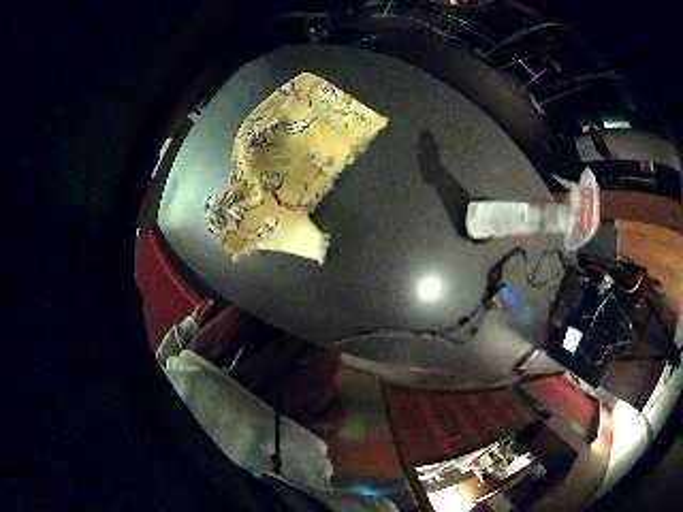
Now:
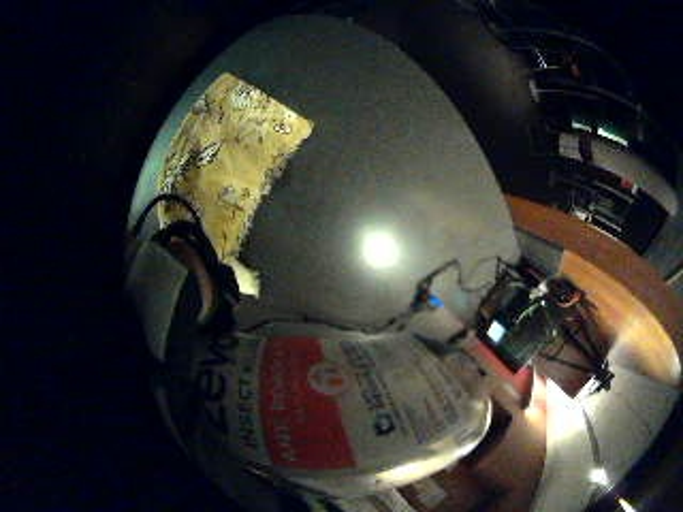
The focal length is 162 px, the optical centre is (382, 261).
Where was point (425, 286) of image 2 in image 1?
[496, 276]
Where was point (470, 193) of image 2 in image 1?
[517, 179]
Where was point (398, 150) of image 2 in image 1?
[451, 141]
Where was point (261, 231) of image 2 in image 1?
[338, 198]
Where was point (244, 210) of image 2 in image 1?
[326, 174]
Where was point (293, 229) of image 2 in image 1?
[370, 197]
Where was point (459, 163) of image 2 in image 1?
[500, 153]
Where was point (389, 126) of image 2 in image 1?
[440, 125]
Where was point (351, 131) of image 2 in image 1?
[413, 127]
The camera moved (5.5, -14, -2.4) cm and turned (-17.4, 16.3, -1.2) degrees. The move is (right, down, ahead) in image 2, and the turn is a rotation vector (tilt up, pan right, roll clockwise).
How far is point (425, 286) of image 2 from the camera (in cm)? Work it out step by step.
In image 1: (496, 276)
Lens distortion: too large to triangulate
Estimated depth ≈ 41.7 cm
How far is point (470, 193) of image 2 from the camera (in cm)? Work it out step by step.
In image 1: (517, 179)
Lens distortion: too large to triangulate
Estimated depth ≈ 34.2 cm
